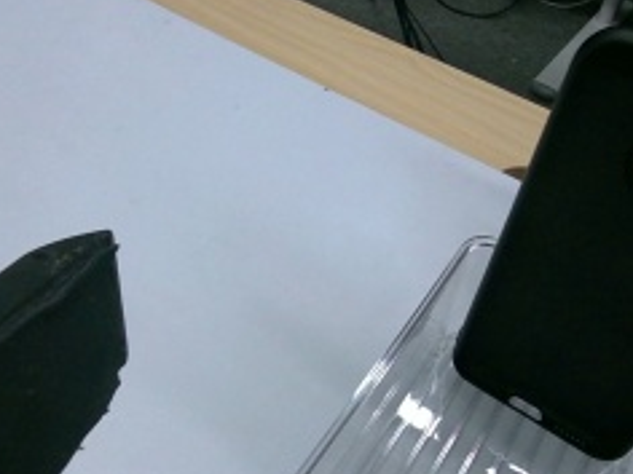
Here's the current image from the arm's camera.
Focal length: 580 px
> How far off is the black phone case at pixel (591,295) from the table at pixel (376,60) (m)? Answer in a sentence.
The 3D distance between the table at pixel (376,60) and the black phone case at pixel (591,295) comes to 0.292 meters.
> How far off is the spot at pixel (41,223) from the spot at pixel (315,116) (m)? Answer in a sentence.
The 3D distance between the spot at pixel (315,116) and the spot at pixel (41,223) comes to 0.170 meters.
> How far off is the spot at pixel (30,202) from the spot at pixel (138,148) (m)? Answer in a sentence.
The 3D distance between the spot at pixel (138,148) and the spot at pixel (30,202) comes to 0.066 meters.
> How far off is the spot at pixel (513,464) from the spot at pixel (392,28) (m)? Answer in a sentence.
The 3D distance between the spot at pixel (392,28) and the spot at pixel (513,464) comes to 1.438 meters.
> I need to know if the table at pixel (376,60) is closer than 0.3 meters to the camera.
nope
